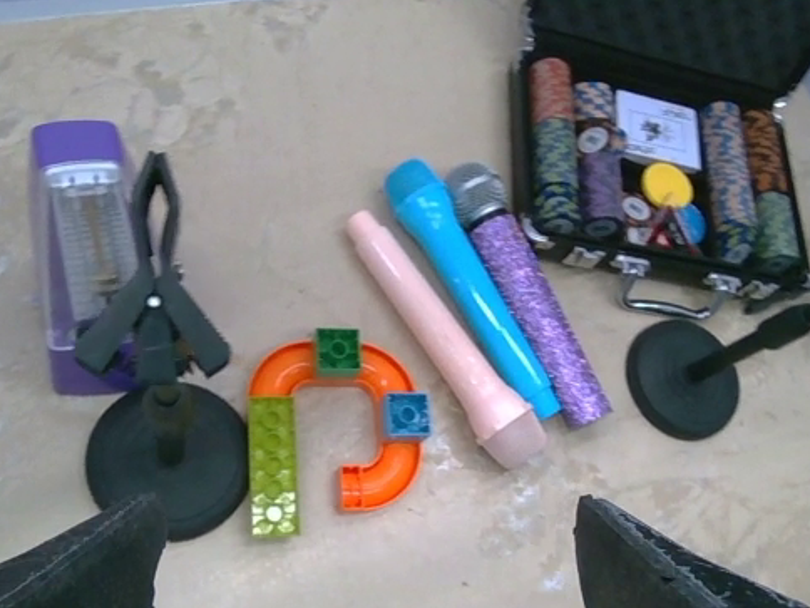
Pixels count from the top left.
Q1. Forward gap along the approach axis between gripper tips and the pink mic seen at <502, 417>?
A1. It's 25.5 cm.

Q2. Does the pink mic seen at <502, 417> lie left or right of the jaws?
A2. Right for the pink mic seen at <502, 417>.

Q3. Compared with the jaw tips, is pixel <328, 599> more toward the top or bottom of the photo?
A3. Pixel <328, 599> is closer to the bottom edge than the jaw tips.

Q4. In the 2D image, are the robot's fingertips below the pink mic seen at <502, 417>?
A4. Yes.

